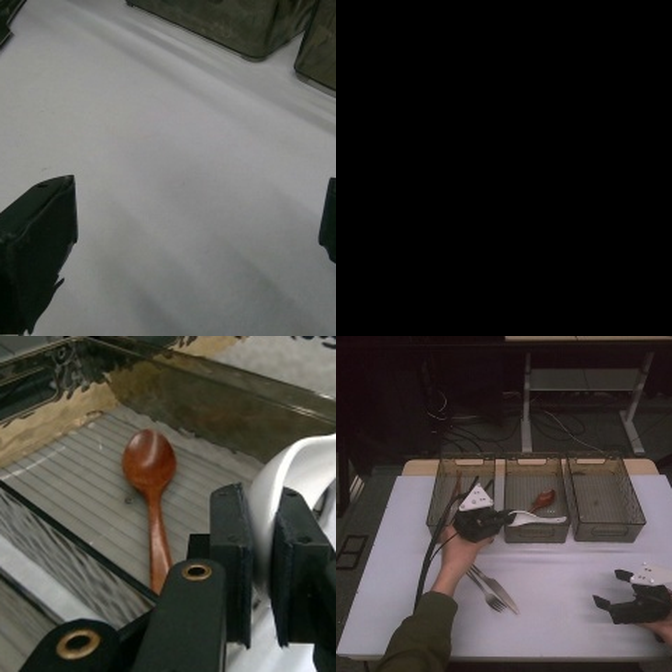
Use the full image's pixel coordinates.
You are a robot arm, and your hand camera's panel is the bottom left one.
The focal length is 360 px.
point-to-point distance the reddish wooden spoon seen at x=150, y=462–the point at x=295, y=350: 22.2 centimetres
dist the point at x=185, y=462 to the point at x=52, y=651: 25.6 centimetres
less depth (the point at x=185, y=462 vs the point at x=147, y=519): The point at x=147, y=519
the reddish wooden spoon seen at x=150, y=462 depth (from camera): 27.9 centimetres
